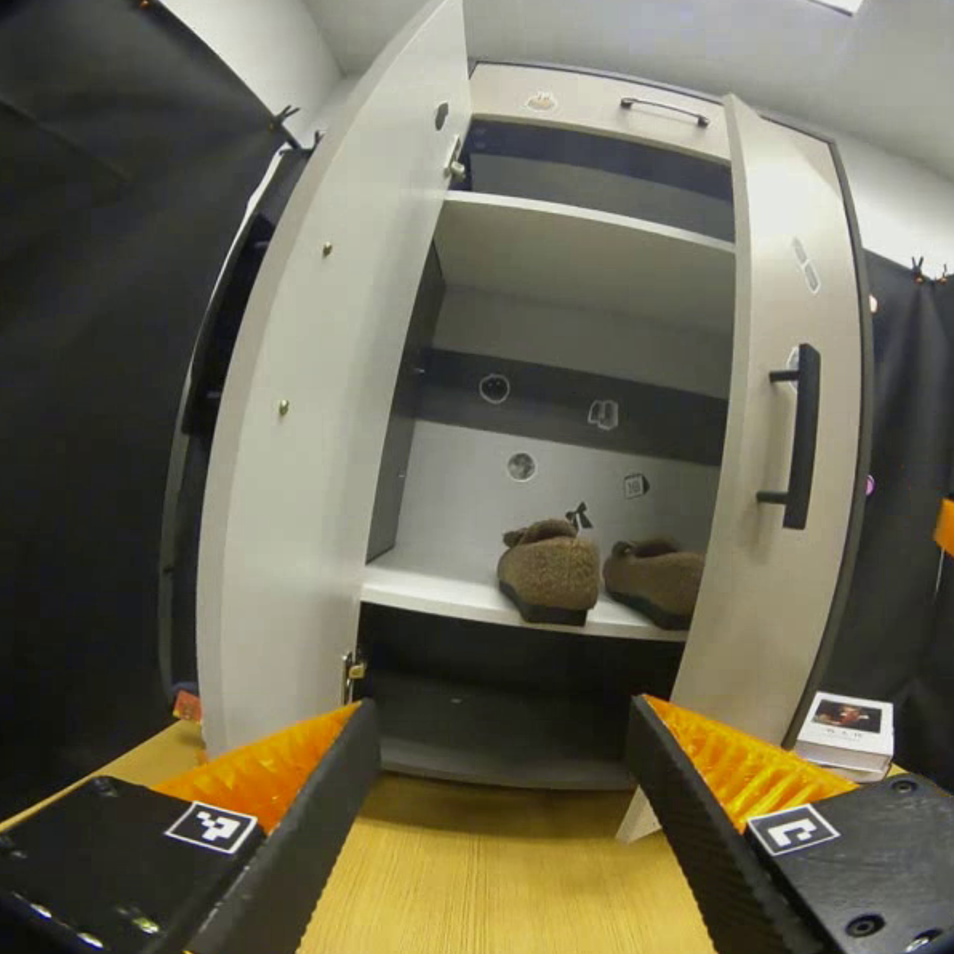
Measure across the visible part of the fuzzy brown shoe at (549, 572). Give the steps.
True span ~ 9.0 cm
Edge pixels: (498, 572), (596, 572)
Apparent span = 596 - 498 = 98 px
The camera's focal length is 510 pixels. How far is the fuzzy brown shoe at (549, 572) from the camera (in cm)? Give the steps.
Depth = focal length * true span / apparent span = 510 * 9.0 / 98 = 46.8 cm
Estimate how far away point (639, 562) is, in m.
0.505
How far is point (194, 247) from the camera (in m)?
0.901
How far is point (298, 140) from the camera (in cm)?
116.0
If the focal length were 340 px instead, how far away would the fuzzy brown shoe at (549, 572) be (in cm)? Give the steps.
Depth = focal length * true span / apparent span = 340 * 9.0 / 98 = 31.2 cm
